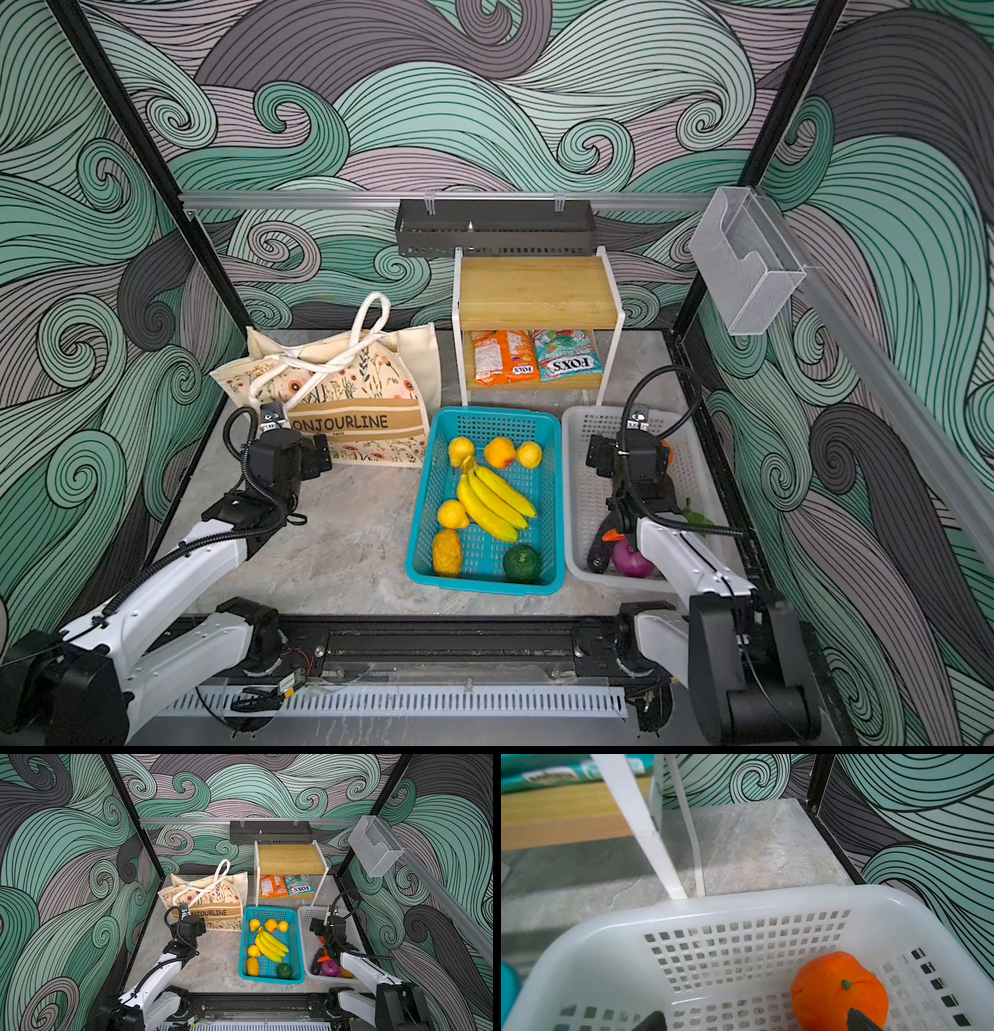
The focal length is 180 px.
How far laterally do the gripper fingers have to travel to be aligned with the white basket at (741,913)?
8 millimetres left
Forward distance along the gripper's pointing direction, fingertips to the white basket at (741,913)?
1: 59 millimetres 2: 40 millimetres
1
